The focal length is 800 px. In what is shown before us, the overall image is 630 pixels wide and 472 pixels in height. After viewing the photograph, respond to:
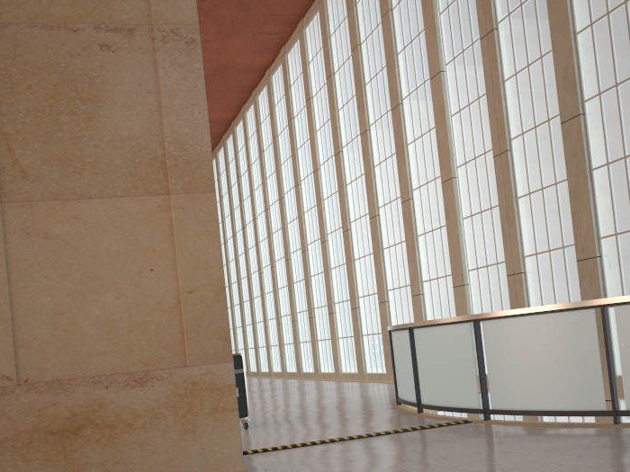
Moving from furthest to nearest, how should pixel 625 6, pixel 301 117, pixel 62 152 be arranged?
1. pixel 301 117
2. pixel 625 6
3. pixel 62 152

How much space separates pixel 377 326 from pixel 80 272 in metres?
24.9

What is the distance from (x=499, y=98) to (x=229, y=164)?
36591 mm

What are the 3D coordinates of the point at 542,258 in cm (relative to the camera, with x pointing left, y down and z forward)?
(-619, 63, 2190)

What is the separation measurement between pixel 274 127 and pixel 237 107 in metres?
7.58

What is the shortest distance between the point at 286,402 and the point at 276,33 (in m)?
24.4

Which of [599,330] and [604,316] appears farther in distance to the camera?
[599,330]

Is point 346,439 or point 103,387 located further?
point 346,439

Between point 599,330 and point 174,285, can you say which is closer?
point 174,285

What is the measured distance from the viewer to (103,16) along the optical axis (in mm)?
9723

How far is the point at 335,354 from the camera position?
1505 inches

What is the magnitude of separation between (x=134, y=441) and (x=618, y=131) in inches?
561

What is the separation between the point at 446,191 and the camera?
87.4 feet

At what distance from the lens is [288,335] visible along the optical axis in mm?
46418

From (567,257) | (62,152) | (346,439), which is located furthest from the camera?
(567,257)

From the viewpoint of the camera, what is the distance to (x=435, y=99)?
27.2 m

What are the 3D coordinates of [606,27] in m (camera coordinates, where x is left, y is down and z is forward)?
(-6.73, -4.78, 19.21)

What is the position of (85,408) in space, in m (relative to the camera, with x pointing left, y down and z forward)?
(2.61, 1.96, 8.88)

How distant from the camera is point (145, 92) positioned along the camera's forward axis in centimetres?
972

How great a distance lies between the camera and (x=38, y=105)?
9.32 meters

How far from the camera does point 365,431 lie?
13248 millimetres

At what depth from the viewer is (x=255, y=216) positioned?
169 feet

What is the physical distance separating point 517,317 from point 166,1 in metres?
6.77
